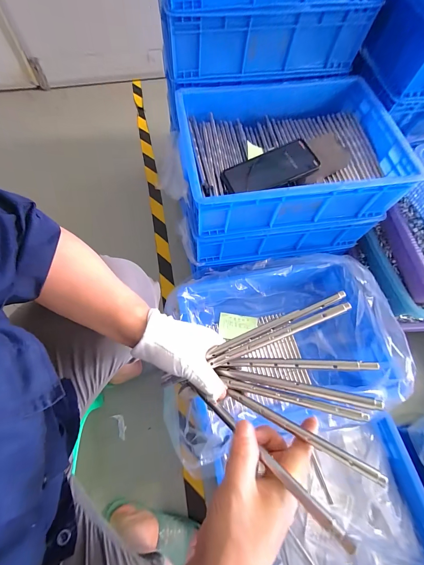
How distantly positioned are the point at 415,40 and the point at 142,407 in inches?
37.94

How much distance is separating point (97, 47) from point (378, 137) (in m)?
1.292

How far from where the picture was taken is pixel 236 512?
17.0 cm

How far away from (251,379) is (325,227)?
1.355 feet

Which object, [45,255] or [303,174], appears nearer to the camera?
[45,255]

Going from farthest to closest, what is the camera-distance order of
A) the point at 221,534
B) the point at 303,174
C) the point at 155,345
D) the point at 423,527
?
the point at 423,527
the point at 303,174
the point at 155,345
the point at 221,534

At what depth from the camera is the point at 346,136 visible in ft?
1.798

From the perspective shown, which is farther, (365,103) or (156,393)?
(156,393)

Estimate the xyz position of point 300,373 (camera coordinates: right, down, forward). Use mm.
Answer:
(203, 216, 598)

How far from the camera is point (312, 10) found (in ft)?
1.576

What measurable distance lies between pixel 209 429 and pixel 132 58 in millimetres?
1555

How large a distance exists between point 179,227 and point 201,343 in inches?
15.94

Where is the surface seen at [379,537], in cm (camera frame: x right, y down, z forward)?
(32.7, 50.4, 50.7)

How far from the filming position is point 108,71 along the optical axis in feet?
3.934

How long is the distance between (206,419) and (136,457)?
28.1 cm

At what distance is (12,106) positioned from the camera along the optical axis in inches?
48.81

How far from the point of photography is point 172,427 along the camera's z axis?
0.508 meters

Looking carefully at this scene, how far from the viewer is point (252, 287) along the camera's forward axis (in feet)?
1.934

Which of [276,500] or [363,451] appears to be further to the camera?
[363,451]

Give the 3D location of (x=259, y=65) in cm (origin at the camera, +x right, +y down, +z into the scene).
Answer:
(9.6, -45.9, 55.5)

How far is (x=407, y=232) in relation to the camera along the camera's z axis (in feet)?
1.973

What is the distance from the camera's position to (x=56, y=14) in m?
1.019

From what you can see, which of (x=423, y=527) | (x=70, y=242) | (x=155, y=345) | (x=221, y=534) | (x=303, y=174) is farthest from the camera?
(x=423, y=527)
